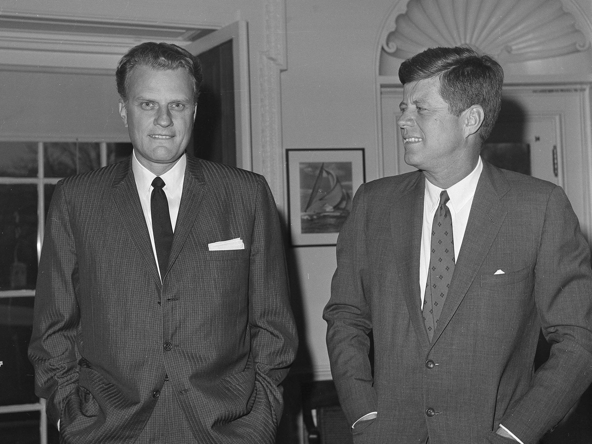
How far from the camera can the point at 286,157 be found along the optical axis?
395 cm

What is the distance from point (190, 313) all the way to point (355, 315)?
0.59 meters

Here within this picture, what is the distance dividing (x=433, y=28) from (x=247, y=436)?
3179 mm

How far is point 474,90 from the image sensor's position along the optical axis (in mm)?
2143

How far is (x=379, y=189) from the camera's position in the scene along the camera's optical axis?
2268 mm

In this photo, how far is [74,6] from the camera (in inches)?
144

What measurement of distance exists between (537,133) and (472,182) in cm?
265

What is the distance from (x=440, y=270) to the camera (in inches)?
80.0

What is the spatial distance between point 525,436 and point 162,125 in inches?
57.0

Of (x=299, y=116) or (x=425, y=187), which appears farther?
(x=299, y=116)

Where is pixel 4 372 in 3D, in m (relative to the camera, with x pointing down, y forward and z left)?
(0.95, 4.04, 1.85)

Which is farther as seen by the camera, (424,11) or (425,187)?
(424,11)

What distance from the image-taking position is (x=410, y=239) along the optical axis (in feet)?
6.88

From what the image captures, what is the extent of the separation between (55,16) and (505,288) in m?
2.97

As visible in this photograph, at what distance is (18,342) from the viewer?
160 inches

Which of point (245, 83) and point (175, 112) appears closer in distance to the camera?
point (175, 112)

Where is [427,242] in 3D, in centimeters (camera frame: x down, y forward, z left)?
(7, 211, -43)

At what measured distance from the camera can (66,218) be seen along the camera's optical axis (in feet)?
6.76

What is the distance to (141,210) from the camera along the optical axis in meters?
2.02

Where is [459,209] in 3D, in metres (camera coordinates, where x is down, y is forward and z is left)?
(-0.04, 2.11, -0.54)

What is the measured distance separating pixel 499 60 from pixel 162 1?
227 cm
